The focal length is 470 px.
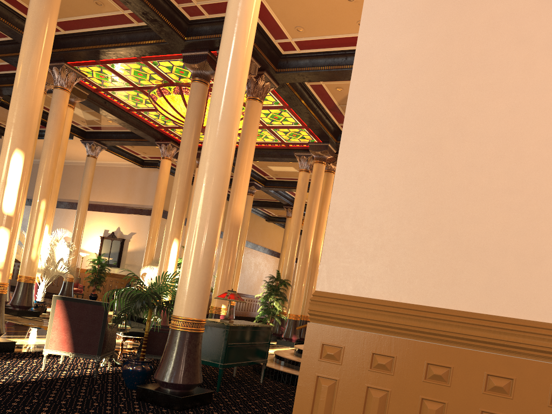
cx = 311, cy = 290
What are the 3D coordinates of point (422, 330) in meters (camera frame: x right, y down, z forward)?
(0.62, 0.22, 2.64)

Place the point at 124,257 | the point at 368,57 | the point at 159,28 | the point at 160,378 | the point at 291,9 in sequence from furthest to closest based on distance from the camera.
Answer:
1. the point at 124,257
2. the point at 159,28
3. the point at 291,9
4. the point at 160,378
5. the point at 368,57

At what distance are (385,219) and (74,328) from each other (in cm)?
432

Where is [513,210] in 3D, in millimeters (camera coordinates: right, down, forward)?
(1085, -434, 2543)

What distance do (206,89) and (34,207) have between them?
494cm

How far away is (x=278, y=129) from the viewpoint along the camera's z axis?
1372cm

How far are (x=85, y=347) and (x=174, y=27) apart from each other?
6.39 m

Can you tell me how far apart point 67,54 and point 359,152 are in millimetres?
10383

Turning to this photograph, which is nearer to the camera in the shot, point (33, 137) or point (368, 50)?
point (368, 50)

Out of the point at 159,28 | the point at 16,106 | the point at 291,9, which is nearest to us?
the point at 16,106

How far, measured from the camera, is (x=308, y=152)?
14450mm

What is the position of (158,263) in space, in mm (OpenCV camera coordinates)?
(-5171, -888, 15627)

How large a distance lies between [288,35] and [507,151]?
759 cm

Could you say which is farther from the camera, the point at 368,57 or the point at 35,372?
the point at 35,372

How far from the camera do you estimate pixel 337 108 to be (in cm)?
1170

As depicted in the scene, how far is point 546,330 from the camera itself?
2.42 m

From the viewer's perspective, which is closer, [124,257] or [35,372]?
[35,372]

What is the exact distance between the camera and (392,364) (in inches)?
106

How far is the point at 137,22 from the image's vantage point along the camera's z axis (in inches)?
362

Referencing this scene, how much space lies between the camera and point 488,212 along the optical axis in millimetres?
2593

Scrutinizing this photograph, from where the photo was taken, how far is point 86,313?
5.54 metres

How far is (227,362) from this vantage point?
5.96 meters

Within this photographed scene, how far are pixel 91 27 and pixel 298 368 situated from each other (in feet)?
27.1
